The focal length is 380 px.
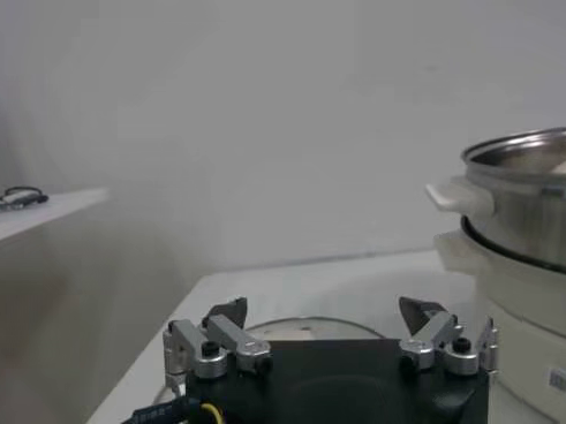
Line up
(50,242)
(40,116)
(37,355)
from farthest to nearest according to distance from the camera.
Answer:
(37,355) > (50,242) > (40,116)

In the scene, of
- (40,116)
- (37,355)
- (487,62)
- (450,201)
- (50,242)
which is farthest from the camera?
(37,355)

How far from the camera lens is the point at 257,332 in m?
0.523

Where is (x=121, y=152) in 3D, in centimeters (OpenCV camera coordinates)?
(-30.4, -11.2, 73.4)

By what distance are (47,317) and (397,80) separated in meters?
0.877

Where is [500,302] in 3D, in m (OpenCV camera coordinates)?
(0.196, 0.081, 0.327)

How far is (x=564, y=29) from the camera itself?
0.576 metres

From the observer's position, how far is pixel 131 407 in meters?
0.435

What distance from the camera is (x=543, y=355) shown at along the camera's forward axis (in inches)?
11.44

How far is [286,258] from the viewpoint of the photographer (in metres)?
0.746

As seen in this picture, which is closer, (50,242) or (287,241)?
(287,241)

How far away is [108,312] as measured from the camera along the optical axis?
835mm

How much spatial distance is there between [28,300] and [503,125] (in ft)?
3.353

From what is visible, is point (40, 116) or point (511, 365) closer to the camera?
point (511, 365)

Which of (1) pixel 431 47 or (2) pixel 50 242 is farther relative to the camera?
(2) pixel 50 242

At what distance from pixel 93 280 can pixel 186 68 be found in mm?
480

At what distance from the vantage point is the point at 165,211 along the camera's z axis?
75.4 centimetres

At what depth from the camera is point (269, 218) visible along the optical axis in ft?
2.394

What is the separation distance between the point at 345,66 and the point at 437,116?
7.13 inches

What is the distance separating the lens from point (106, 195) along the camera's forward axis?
0.657 metres

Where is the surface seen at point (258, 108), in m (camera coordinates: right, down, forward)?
(-0.042, -0.183, 0.678)

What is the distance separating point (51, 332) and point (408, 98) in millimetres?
899

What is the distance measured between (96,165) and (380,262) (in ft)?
1.877
